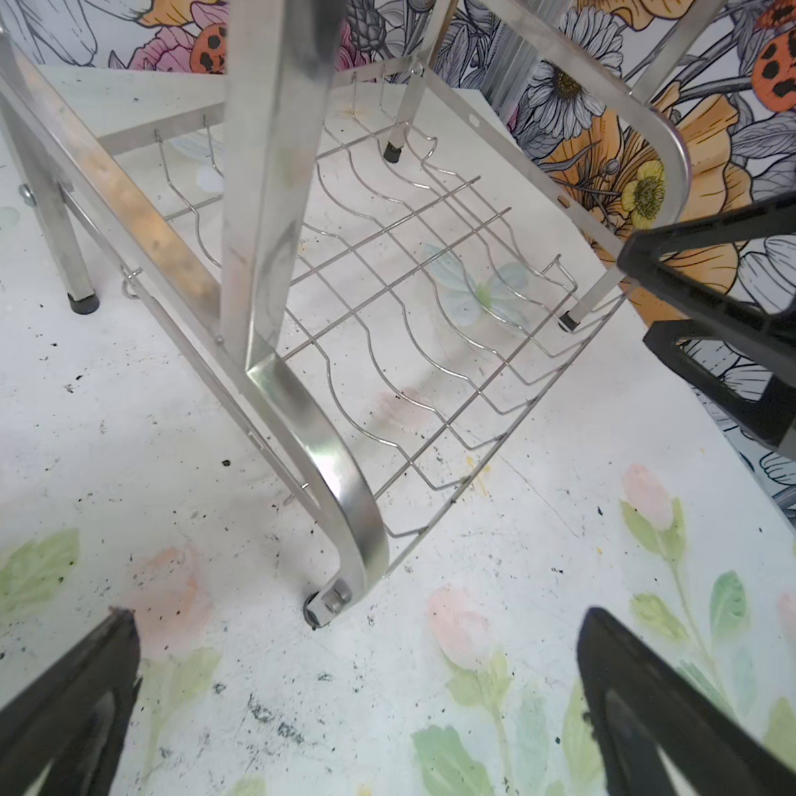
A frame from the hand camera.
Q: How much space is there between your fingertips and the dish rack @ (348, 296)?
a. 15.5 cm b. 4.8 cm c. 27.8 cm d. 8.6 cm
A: c.
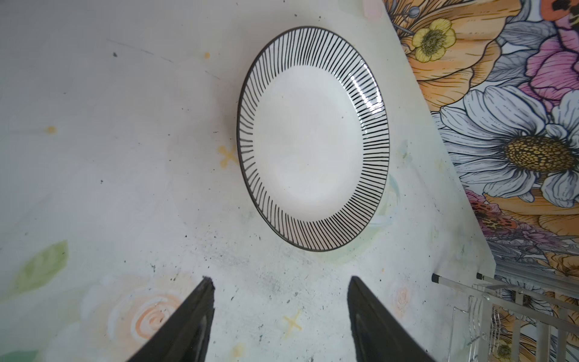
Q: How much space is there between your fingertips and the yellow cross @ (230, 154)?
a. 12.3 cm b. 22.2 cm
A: a.
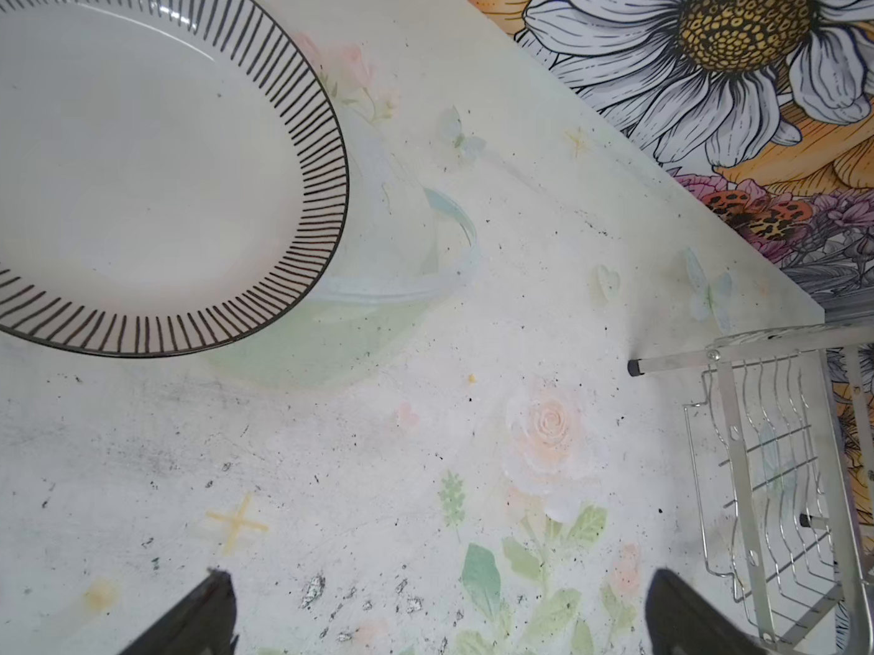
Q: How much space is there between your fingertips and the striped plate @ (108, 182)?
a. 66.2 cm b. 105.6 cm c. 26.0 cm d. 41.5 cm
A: c.
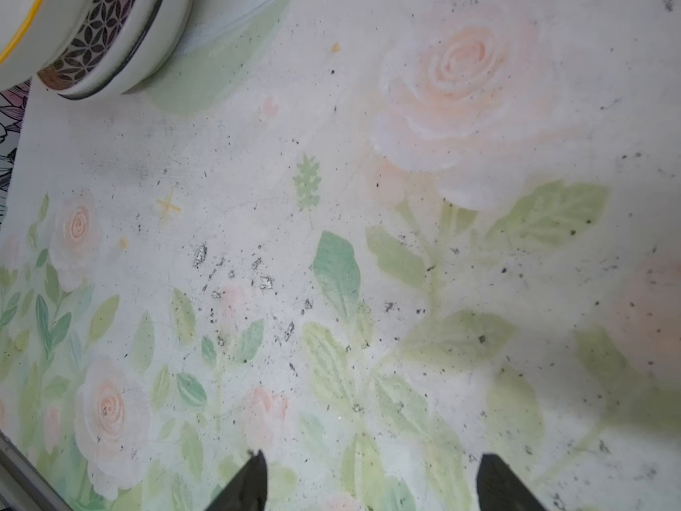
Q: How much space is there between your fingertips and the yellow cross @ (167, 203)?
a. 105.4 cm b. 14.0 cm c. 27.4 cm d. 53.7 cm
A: c.
